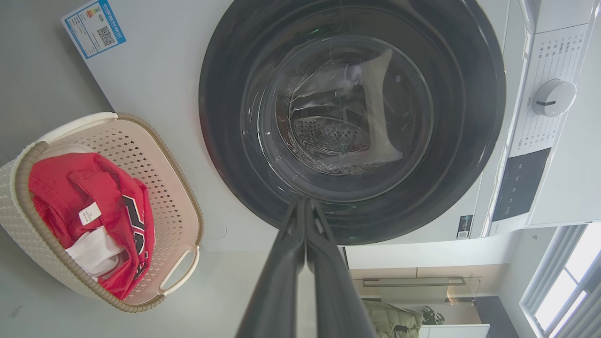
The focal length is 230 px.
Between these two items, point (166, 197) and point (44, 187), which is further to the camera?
point (166, 197)

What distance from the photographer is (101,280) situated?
298 mm

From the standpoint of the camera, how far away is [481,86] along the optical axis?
1.005 feet

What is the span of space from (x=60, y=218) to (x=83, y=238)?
40mm

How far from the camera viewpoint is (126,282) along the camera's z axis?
0.310m

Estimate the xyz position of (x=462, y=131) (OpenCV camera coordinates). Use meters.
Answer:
(0.243, -0.051, 0.343)

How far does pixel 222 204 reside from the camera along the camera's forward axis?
515 mm

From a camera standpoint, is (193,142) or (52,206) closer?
(52,206)

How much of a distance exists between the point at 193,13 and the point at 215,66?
0.268ft

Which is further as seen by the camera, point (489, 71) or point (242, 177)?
point (242, 177)

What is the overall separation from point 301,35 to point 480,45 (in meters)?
0.239

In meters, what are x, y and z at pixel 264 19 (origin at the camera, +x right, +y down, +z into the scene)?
(-0.050, -0.200, 0.309)

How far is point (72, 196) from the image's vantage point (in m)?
0.307

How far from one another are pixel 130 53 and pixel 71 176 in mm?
208

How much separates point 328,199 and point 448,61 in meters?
0.293

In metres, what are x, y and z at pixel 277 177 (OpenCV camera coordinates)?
(-0.046, 0.023, 0.447)

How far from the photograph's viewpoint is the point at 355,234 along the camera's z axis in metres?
0.422

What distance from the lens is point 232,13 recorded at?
29.5 cm

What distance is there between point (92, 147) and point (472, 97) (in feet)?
1.977

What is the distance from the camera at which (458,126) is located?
0.346 m

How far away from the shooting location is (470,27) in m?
0.275
